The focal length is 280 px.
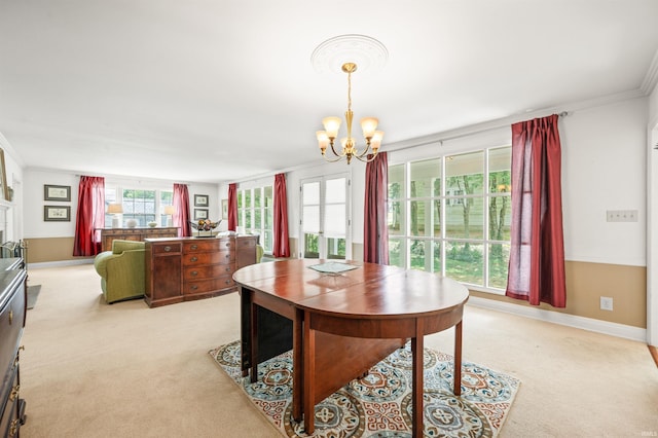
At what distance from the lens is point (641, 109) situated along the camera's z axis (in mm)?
2543

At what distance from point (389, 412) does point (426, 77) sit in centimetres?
242

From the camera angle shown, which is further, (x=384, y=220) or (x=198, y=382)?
(x=384, y=220)

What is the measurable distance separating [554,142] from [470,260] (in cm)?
163

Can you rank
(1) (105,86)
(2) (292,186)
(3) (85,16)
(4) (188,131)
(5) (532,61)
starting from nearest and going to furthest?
(3) (85,16) < (5) (532,61) < (1) (105,86) < (4) (188,131) < (2) (292,186)

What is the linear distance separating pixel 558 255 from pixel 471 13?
2500mm

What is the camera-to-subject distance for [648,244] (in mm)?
2488

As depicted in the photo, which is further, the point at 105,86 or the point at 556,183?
the point at 556,183

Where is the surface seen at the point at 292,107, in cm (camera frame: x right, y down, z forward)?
(-38, -116, 288)

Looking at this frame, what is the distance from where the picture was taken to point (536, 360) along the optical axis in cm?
221

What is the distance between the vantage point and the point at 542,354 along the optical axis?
7.55 ft

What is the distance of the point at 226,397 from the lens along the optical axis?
175 cm

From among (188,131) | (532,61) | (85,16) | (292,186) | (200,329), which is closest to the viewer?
(85,16)

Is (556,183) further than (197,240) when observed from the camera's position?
No

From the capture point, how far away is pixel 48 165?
5.85 m

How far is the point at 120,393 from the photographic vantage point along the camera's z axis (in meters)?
1.78

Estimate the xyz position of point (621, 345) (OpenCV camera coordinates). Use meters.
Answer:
(2.60, 1.13, 2.46)

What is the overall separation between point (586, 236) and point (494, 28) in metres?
2.39

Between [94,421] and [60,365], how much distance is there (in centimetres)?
94

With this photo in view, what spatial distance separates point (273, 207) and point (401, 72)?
473 centimetres

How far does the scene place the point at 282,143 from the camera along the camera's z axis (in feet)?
14.1

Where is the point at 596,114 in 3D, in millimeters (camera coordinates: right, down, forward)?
(2664, -1038, 2750)

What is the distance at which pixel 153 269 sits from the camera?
3.55 m
